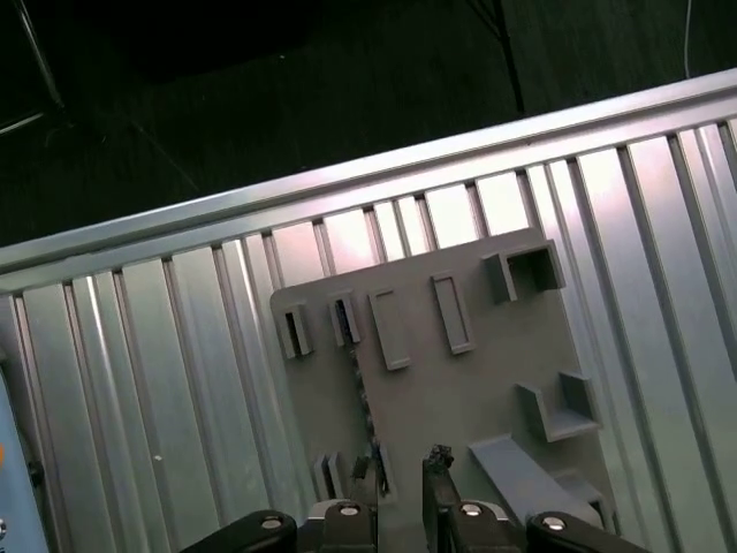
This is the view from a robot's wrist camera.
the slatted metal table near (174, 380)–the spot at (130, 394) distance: 0.035 metres
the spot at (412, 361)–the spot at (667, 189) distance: 0.233 metres
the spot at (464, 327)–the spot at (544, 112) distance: 1.029 metres
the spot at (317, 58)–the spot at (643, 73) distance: 0.843 metres
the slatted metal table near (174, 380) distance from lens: 0.340 metres
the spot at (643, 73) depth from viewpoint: 1.165 metres
